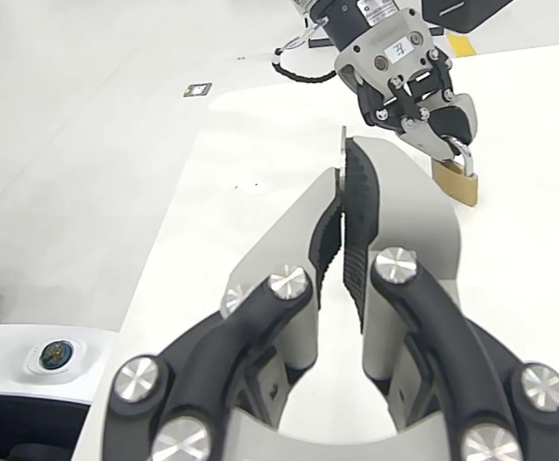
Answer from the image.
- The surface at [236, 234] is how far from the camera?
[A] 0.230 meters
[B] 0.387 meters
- [B] 0.387 meters
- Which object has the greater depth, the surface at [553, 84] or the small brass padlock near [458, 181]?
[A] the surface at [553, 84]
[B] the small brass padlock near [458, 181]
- [A] the surface at [553, 84]
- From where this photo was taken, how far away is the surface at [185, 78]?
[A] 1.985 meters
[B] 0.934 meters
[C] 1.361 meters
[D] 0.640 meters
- [A] 1.985 meters
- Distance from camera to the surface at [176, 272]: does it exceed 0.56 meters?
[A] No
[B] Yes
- [A] No
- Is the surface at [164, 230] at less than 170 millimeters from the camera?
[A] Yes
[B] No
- [B] No
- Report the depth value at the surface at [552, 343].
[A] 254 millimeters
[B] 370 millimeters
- [A] 254 millimeters
